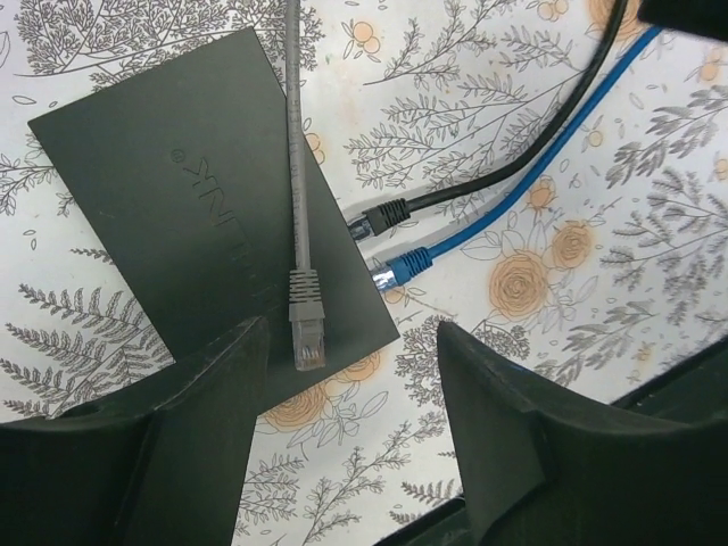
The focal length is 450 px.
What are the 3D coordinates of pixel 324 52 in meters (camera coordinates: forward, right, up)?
(0.220, -0.015, 0.111)

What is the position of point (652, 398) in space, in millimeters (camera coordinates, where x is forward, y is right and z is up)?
(305, 206, -84)

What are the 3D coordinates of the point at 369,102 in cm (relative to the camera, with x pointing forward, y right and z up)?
(22.9, 0.7, 9.0)

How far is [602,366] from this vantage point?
0.951ft

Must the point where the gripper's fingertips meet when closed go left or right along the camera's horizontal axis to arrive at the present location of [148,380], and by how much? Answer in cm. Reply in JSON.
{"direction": "left", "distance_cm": 4.1}

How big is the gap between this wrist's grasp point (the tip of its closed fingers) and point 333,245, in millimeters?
71

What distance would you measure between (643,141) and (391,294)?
18.2 cm

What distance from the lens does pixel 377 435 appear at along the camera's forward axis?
0.854 feet

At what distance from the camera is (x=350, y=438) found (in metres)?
0.257

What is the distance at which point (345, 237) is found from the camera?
0.695ft

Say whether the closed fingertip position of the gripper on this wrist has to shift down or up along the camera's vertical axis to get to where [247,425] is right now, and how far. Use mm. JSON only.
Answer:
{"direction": "down", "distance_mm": 24}

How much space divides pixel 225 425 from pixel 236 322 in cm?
10.5

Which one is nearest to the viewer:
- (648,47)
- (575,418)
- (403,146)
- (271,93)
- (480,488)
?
(575,418)

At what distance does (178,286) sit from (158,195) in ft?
0.132

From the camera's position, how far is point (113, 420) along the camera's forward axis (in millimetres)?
66

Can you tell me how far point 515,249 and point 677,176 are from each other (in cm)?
12.1

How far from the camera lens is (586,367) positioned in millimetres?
287

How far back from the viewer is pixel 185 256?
0.197 meters

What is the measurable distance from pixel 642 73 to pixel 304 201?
0.223m

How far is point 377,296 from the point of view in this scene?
0.722 feet

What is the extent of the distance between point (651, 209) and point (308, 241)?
225 mm

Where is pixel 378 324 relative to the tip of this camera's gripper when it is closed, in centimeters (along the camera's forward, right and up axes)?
(7.3, 1.3, -0.6)

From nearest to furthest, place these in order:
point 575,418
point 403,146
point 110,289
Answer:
point 575,418 < point 110,289 < point 403,146

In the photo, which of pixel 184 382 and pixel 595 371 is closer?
pixel 184 382

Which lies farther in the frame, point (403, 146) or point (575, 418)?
point (403, 146)

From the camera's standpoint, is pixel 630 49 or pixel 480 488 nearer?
pixel 480 488

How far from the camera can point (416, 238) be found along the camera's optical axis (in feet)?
0.809
